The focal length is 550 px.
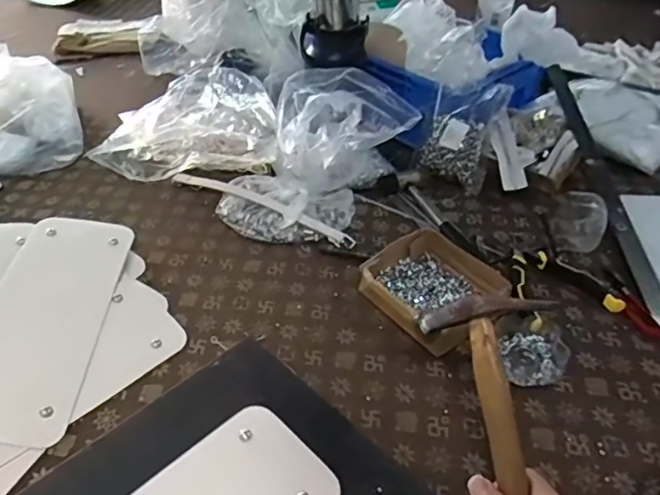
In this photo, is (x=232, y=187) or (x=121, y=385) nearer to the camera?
(x=121, y=385)

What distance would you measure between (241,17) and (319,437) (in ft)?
2.91

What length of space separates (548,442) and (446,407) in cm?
9.6

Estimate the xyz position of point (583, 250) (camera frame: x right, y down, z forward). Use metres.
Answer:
(0.325, 0.004, 0.733)

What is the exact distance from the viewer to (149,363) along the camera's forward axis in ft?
1.92

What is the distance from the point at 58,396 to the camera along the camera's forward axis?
0.54 metres

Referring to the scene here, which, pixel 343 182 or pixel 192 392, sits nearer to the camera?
pixel 192 392

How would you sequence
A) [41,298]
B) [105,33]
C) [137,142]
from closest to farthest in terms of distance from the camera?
[41,298], [137,142], [105,33]

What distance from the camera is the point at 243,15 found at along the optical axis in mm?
1112

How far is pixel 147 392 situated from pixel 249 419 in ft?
0.41

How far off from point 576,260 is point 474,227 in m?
0.13

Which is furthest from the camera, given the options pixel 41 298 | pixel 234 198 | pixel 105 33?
pixel 105 33

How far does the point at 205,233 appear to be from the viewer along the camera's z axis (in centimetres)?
75.0

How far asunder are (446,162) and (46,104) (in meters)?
0.66

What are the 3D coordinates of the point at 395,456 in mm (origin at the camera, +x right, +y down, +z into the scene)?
(60, 194, 517)

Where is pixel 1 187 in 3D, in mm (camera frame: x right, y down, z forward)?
(-499, -91, 810)

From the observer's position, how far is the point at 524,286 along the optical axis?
673 millimetres

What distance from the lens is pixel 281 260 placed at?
0.71 meters

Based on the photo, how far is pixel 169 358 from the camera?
59.7cm

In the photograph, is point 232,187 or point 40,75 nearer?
point 232,187

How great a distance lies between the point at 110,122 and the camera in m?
0.97

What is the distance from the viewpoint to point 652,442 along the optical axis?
0.53 meters

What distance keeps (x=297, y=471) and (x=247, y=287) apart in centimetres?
25.2
